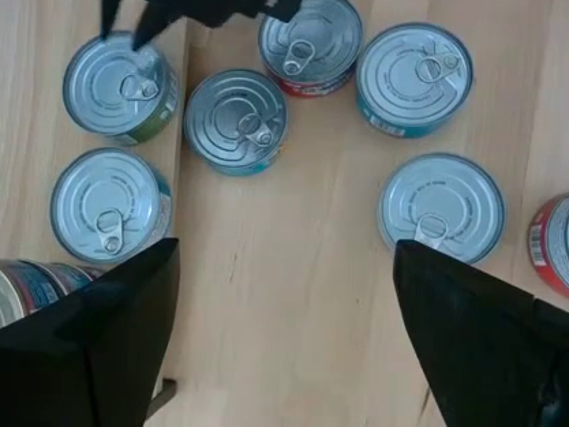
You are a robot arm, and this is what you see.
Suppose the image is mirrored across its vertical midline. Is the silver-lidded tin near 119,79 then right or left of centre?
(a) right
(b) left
(a)
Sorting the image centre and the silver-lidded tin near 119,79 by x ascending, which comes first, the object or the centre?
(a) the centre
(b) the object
(b)
